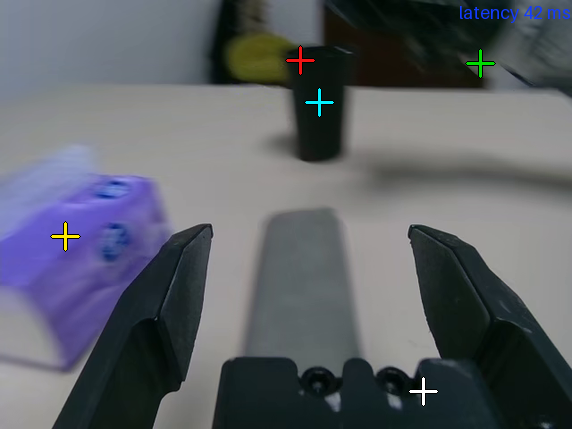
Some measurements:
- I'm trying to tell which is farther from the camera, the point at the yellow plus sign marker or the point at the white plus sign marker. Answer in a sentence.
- The point at the yellow plus sign marker, it's more distant.
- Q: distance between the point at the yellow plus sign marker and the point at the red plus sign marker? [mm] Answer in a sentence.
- My estimate is 257 millimetres.
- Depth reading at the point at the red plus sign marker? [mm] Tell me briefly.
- 339 millimetres.
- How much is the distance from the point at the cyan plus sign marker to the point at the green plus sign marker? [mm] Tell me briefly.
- roughly 150 millimetres
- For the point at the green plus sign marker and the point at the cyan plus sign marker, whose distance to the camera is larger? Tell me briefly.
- Farther: the point at the cyan plus sign marker
